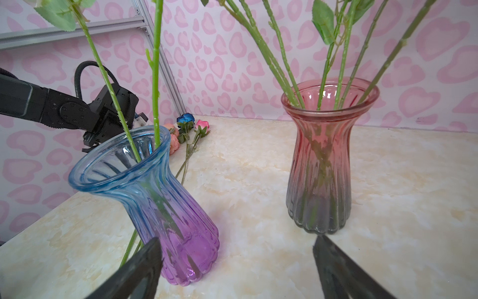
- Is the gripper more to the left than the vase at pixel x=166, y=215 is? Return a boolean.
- False
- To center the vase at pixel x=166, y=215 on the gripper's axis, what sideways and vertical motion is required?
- Left 0.086 meters / down 0.068 meters
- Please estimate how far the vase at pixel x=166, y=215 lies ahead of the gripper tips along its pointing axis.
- 0.085 meters
